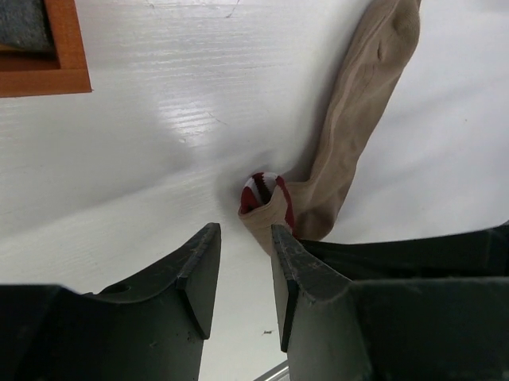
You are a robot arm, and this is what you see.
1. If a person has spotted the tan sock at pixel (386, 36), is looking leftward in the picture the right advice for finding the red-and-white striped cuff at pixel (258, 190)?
yes
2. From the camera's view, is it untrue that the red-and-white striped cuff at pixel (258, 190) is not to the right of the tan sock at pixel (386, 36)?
no
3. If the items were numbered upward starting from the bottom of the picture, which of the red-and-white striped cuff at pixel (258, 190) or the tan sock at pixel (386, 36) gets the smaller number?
the red-and-white striped cuff
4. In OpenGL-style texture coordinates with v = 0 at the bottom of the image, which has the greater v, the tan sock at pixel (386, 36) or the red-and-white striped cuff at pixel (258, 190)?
the tan sock
